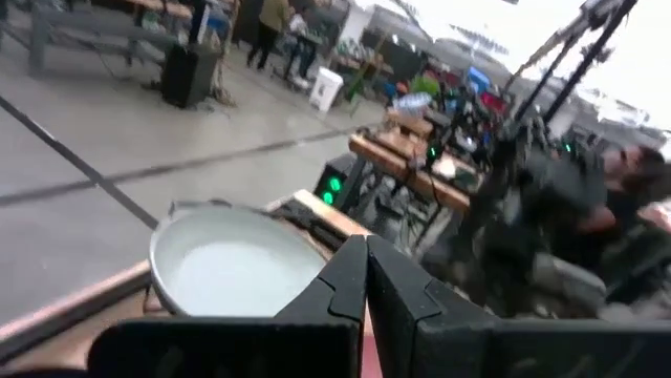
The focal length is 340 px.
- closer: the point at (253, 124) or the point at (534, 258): point at (534, 258)
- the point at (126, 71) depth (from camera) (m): 3.934
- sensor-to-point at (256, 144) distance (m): 3.768
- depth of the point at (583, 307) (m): 0.352
